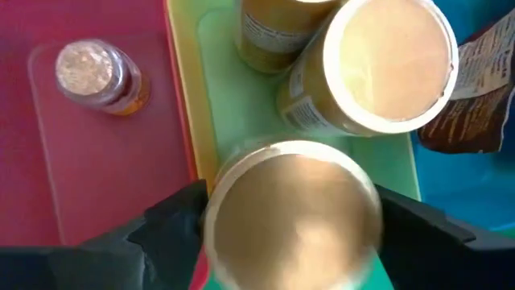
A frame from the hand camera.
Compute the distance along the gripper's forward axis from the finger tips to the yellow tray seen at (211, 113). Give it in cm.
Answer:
10.5 centimeters along the approach axis.
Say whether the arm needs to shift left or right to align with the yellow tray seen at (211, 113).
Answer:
Left, no doubt.
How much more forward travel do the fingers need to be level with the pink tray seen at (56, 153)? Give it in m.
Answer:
0.087 meters forward.
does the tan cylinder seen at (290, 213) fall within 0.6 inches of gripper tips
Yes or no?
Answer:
No.
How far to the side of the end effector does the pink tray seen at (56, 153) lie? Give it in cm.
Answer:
Just about 16.4 centimeters to the left.
